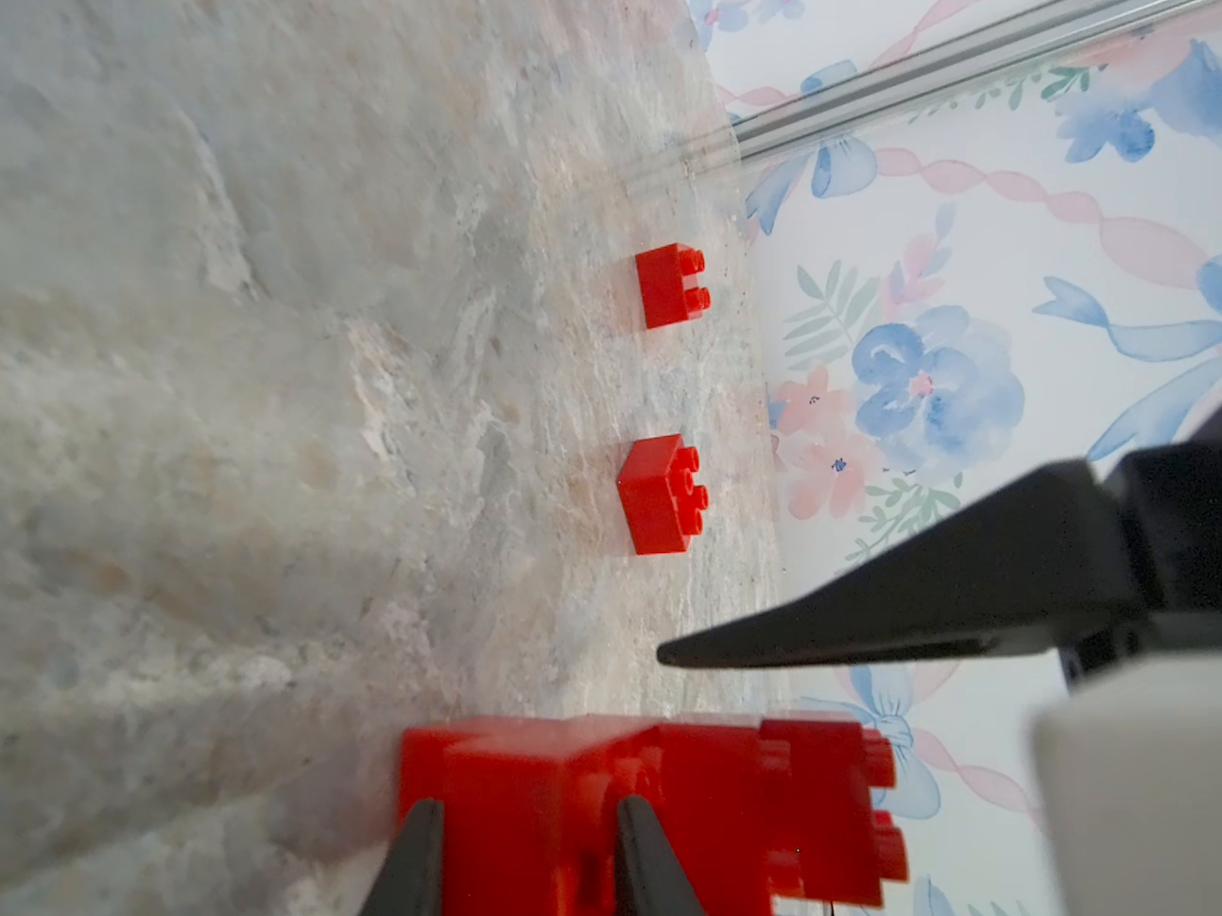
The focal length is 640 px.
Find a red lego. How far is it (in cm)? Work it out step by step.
Pixel: (659, 494)
Endpoints: (650, 439), (678, 552)
Size in pixels = sqrt((678 - 650)^2 + (552 - 439)^2) = 116 px
Physical size: about 4.2 cm
Depth = focal length * physical size / size in pixels = 640 * 4.2 / 116 = 23.2 cm
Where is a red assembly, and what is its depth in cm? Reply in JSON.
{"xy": [753, 790], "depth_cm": 11.7}
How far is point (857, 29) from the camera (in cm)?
57.6
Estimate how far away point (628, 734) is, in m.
0.113
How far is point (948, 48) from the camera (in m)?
0.596
